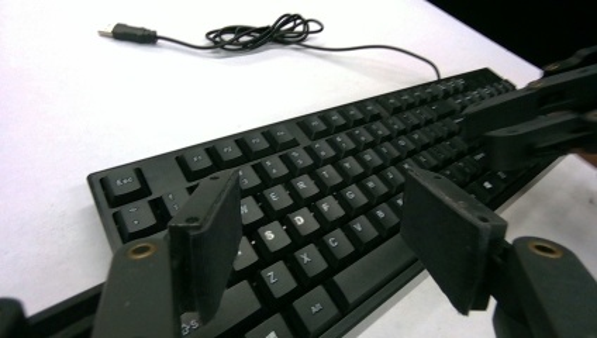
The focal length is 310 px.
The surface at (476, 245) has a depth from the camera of 3 inches.
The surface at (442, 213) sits 3 inches from the camera.
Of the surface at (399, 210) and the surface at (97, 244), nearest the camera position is the surface at (97, 244).
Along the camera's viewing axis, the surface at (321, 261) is 6 inches out.
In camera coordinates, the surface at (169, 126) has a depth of 8 inches.
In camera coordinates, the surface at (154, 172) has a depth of 6 inches.
